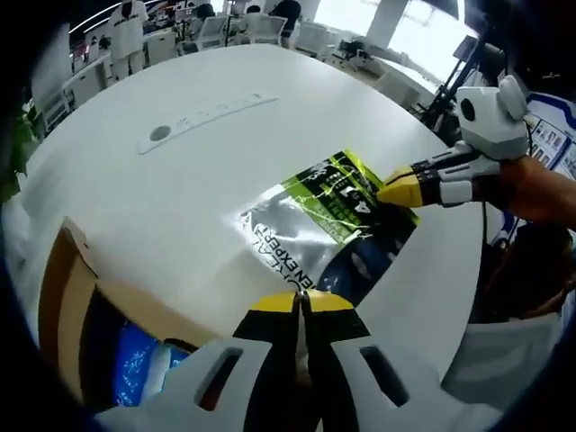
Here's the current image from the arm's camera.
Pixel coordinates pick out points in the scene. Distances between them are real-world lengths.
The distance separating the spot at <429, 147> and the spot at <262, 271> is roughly 52.8 cm.
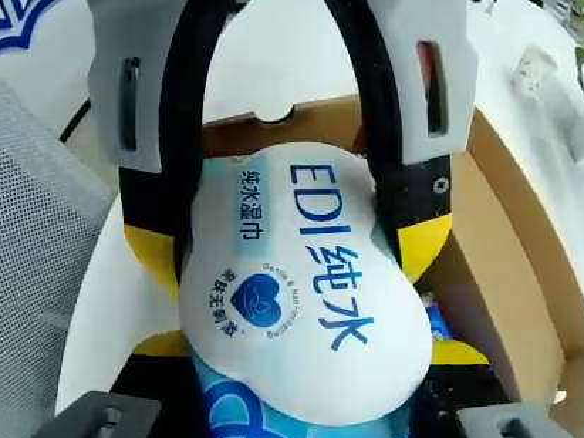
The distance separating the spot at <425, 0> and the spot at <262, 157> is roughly 8.0 cm.
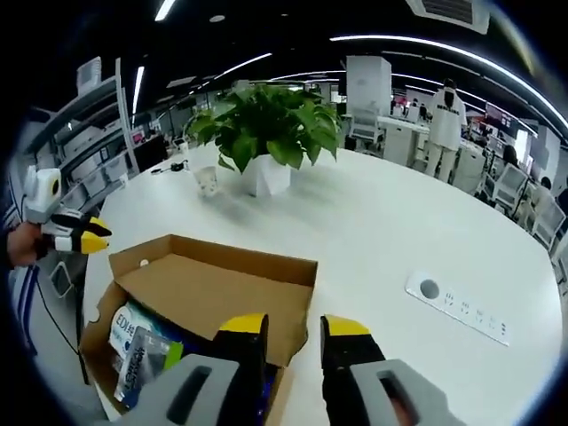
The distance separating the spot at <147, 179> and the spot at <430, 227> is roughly 129.1 cm.
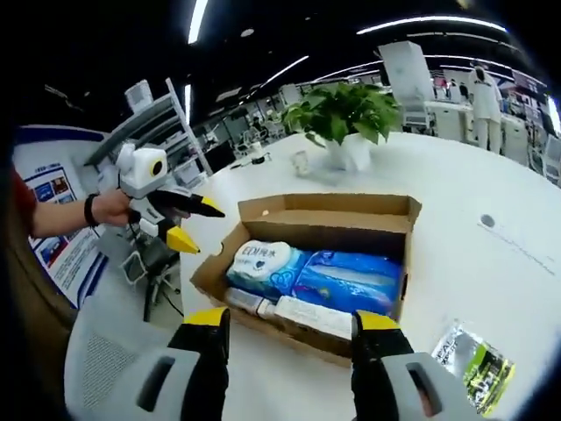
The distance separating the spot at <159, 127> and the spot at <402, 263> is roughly 350.2 cm.
